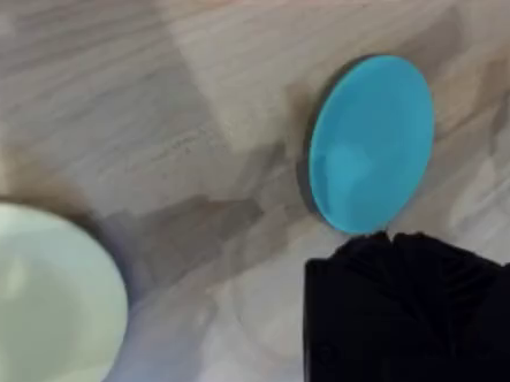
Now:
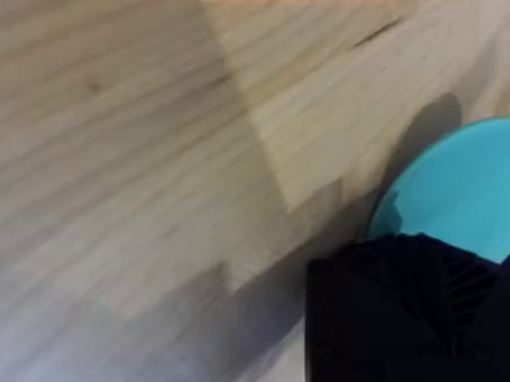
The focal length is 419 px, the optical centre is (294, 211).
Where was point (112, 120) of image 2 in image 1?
out of view
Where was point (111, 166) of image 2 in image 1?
[112, 23]
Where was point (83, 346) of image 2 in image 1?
[97, 129]
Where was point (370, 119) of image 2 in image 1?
[312, 44]
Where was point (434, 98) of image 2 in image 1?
[386, 44]
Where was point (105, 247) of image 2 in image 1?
[109, 71]
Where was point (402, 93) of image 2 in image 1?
[344, 32]
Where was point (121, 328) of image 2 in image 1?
[120, 129]
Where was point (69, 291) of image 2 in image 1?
[89, 89]
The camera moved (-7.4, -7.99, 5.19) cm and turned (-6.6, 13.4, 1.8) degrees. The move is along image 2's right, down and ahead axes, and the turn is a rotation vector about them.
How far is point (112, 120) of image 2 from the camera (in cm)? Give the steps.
Match in image 1: out of view, so can't triangulate
Estimated depth ≈ 8.0 cm
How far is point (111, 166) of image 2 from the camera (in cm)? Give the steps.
Match in image 1: (112, 23)
Lens distortion: small
With the camera's turn undone = (112, 23) rotated by (6.6, -13.4, -1.8) degrees = (-47, -65)
Shift in y = -65 − 166 = -231 px
Pixels from centre = -65 − 211 = -276 px
Depth = (focal length × move down − pixels from centre × move ahead) ÷ shift = (419 × (-7.99) − (-276) × 5.19) ÷ (-231) = (-3347.81 − (-1432.44)) ÷ (-231) = -1915.37 ÷ (-231) = 8.3 cm
